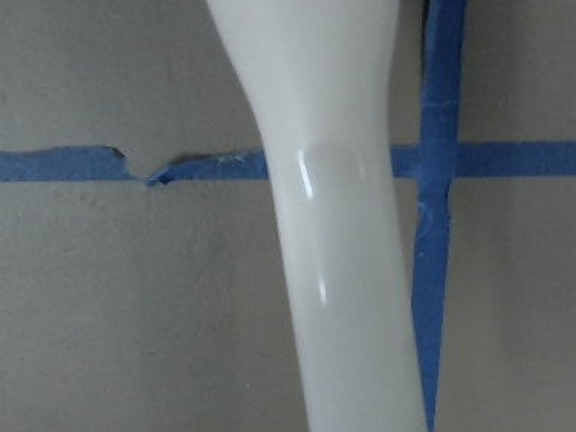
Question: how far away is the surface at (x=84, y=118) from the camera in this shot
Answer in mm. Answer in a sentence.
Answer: In camera coordinates, the surface at (x=84, y=118) has a depth of 189 mm.

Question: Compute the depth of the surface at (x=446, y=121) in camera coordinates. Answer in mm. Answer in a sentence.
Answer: Relative to the camera, the surface at (x=446, y=121) sits at a depth of 182 mm.

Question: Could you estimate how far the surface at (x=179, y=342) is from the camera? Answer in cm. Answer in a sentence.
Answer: Along the camera's viewing axis, the surface at (x=179, y=342) is 21.9 cm out.

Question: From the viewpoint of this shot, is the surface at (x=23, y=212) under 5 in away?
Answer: no

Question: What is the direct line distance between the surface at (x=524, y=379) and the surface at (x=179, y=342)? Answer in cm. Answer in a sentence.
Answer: As the crow flies, the surface at (x=524, y=379) to the surface at (x=179, y=342) is 10.8 cm.

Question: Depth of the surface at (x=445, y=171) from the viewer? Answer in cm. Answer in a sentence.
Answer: The surface at (x=445, y=171) lies at roughly 18.8 cm from the camera.

